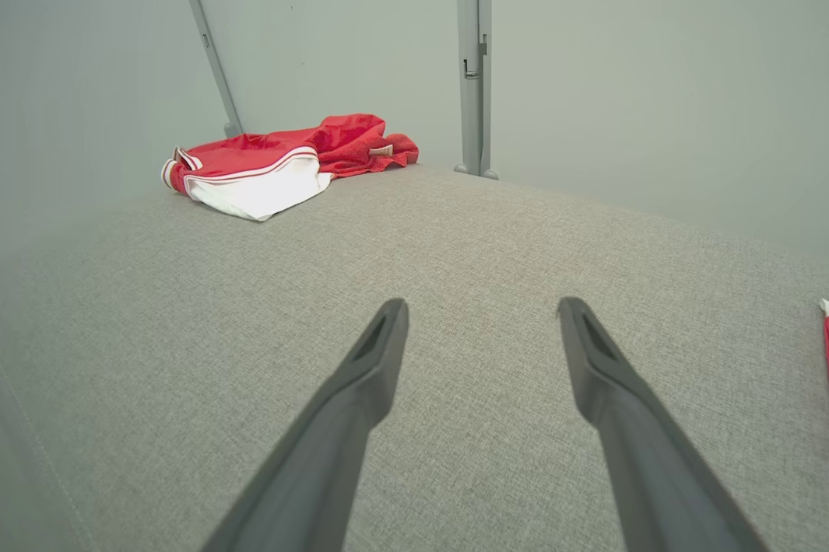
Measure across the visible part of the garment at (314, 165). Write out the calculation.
Real size ~ 29.0 cm
Endpoints: (180, 192), (415, 145)
Size in the image = sqrt((415 - 180)**2 + (192 - 145)**2) = 240 px
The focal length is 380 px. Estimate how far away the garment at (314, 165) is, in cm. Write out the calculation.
Depth = focal length * real size / size in the image = 380 * 29.0 / 240 = 45.9 cm
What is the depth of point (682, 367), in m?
0.216
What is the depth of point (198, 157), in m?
0.545
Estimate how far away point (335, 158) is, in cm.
47.6
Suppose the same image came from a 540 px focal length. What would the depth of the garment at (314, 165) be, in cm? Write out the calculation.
Depth = focal length * real size / size in the image = 540 * 29.0 / 240 = 65.2 cm
